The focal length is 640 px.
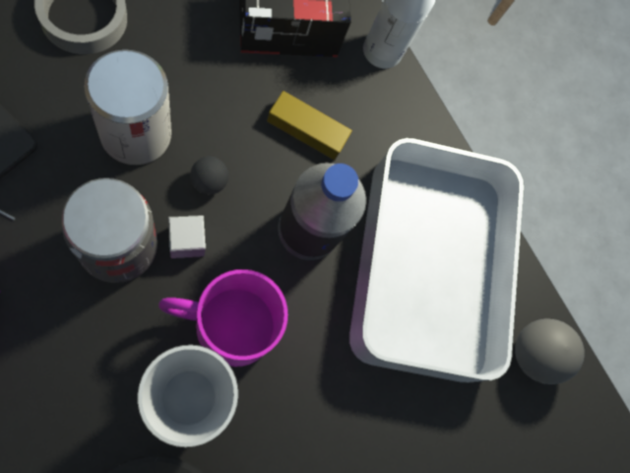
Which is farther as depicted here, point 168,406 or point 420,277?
point 420,277

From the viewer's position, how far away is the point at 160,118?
59.7 centimetres

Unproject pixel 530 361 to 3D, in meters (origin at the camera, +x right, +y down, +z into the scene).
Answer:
(0.216, 0.125, 0.645)

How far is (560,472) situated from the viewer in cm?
66.7

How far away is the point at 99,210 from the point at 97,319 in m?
0.130

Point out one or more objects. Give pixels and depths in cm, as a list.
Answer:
- jar [109,230]: 54.4 cm
- can [130,105]: 56.8 cm
- cup [187,395]: 61.4 cm
- block [308,125]: 69.2 cm

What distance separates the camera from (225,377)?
1.794 ft

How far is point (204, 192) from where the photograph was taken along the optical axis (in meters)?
0.653

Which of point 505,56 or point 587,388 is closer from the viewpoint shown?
point 587,388

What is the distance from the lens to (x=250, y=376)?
634mm

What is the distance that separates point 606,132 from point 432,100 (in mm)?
1168

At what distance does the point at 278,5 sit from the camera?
67.0 centimetres

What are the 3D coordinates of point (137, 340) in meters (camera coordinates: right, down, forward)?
(-0.175, 0.102, 0.622)

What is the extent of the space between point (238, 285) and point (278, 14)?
0.286 meters

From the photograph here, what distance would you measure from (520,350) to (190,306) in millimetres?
338

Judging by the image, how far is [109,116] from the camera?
564mm

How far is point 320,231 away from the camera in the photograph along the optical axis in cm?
57.4

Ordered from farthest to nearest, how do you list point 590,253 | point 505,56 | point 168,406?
1. point 505,56
2. point 590,253
3. point 168,406
